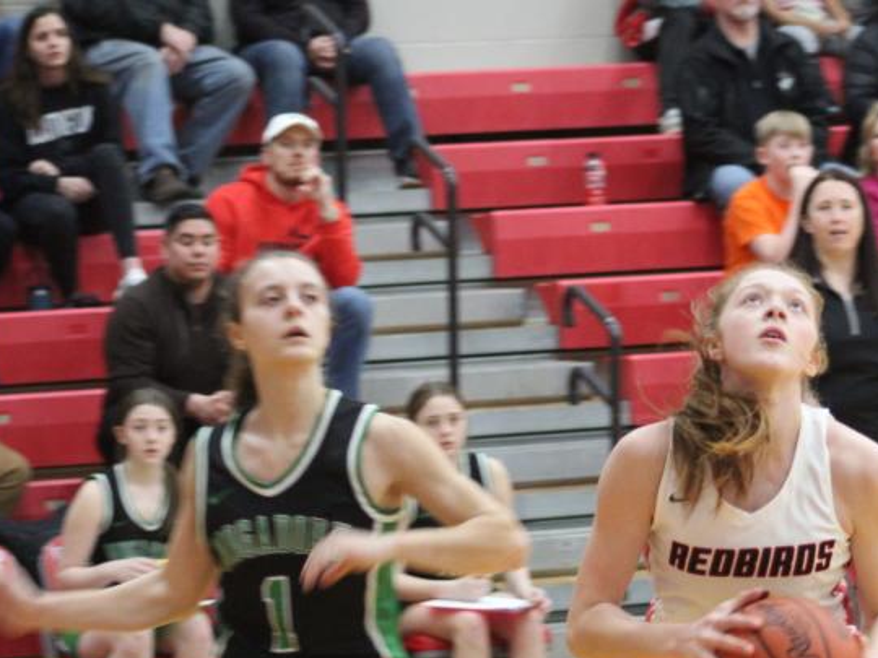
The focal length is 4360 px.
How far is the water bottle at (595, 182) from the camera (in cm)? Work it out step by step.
Edges: (594, 153), (596, 205)
Actual size ~ 25.9 cm
Apparent size = sqrt((596 - 594)**2 + (205 - 153)**2) = 52 px
Distance from the camera = focal length * actual size / apparent size = 4360 * 25.9 / 52 = 2171.6 cm
